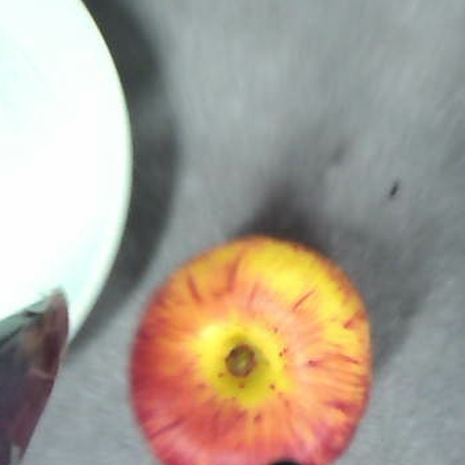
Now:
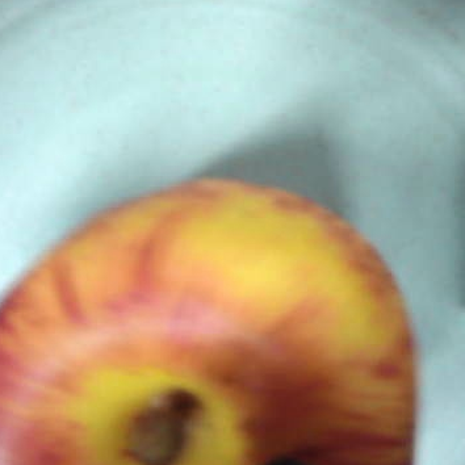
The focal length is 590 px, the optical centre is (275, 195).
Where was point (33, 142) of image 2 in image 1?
out of view
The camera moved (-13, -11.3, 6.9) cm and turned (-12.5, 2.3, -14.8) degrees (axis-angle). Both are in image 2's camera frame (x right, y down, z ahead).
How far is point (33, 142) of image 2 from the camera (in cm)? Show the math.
In image 1: out of view, so can't triangulate
Depth by eye ≈ 12.5 cm
